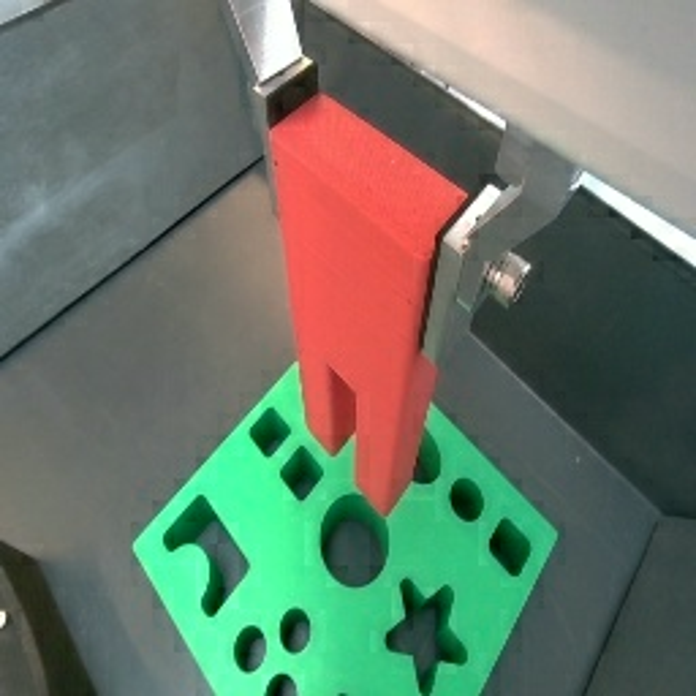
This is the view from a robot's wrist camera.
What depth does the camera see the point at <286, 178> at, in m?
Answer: About 0.14 m.
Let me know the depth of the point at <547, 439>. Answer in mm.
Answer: The point at <547, 439> sits about 408 mm away.
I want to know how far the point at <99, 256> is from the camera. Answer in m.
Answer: Roughly 0.48 m.
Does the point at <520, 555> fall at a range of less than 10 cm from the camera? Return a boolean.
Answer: False
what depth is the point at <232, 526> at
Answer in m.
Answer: Roughly 0.32 m from the viewpoint.
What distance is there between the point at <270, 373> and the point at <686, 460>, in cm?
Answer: 37 cm or so.
